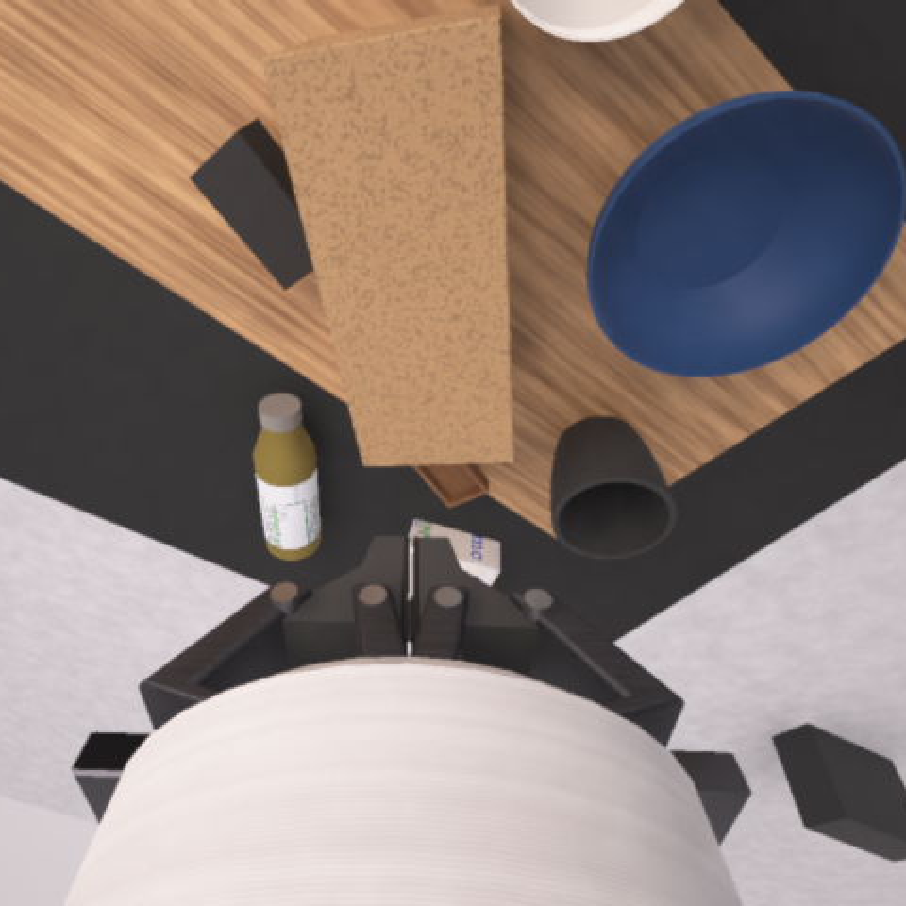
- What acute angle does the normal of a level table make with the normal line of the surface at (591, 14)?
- About 0 deg
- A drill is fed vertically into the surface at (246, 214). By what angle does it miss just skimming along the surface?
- About 90 deg
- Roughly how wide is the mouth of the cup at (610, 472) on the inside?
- About 6.9 cm
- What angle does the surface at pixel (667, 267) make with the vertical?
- About 90 deg
